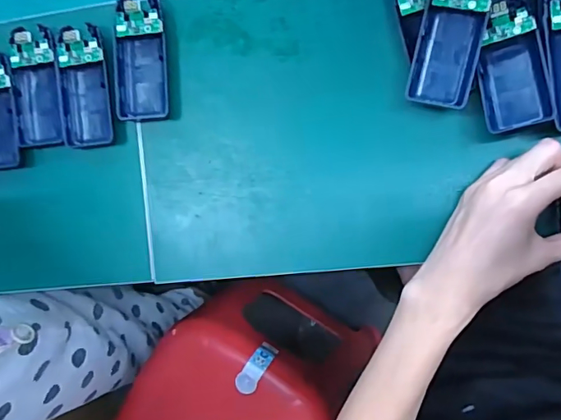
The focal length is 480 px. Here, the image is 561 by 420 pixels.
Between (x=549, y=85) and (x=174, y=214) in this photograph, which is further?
(x=174, y=214)

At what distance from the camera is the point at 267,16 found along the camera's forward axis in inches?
16.25

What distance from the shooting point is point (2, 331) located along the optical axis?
50.2 cm

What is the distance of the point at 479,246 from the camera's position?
0.314 meters

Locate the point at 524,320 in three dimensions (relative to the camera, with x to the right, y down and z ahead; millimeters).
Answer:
(246, 111, 458)

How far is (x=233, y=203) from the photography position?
1.377 ft

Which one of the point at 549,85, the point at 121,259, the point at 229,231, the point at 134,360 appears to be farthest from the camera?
the point at 134,360

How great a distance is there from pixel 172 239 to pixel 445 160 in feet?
0.798

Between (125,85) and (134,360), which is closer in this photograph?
(125,85)

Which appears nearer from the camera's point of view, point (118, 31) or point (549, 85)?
point (549, 85)

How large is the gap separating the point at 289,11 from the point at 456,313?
0.278 meters

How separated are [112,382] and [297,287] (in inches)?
19.37

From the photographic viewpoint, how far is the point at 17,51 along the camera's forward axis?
450mm

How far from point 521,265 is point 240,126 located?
0.818 ft

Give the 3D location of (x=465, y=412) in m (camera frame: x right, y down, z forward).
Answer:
(0.176, 0.193, 0.434)

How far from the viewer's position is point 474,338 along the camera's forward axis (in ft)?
1.545

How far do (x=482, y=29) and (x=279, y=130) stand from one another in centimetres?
17.5

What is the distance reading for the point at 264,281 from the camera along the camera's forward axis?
1.102 m

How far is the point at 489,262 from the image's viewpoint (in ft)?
1.023

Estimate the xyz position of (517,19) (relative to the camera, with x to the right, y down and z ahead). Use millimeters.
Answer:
(173, -139, 340)

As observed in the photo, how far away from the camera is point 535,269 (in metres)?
0.321

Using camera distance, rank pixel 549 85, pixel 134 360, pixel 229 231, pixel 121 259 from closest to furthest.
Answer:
pixel 549 85
pixel 229 231
pixel 121 259
pixel 134 360

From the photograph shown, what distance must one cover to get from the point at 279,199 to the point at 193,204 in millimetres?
76
